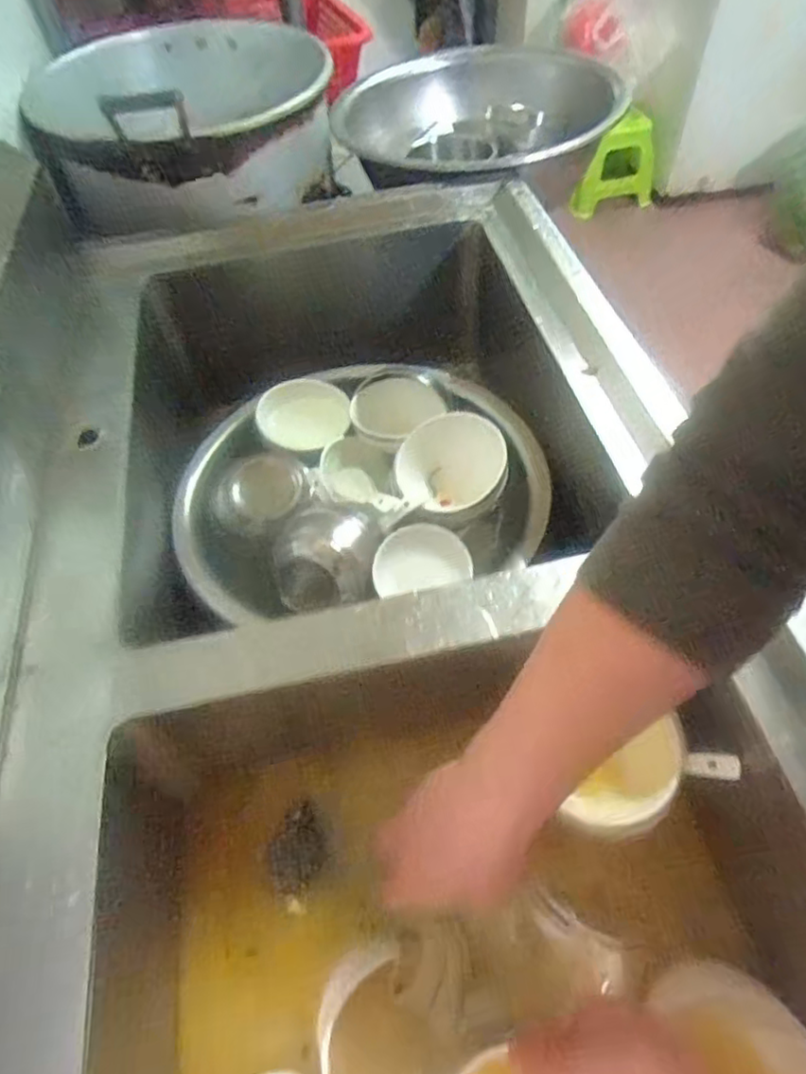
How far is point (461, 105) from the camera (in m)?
0.910
